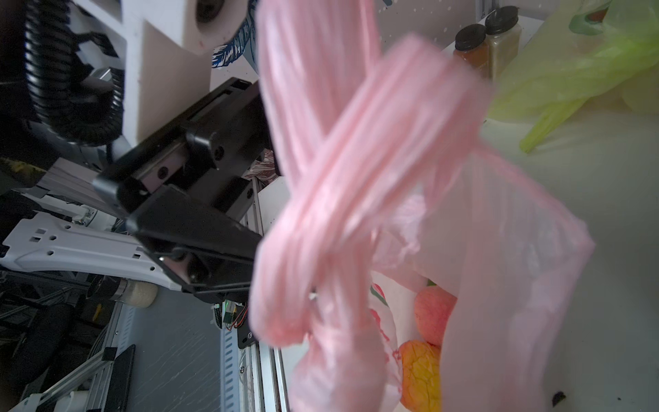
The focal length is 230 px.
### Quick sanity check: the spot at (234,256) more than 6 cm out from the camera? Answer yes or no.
yes

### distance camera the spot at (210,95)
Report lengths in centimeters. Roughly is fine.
13 cm

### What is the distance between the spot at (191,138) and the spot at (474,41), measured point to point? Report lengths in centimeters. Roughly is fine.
45 cm

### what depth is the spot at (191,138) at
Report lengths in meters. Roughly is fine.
0.11 m

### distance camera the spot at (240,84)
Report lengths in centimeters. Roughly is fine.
14 cm

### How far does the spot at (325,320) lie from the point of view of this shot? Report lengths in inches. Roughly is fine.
3 in

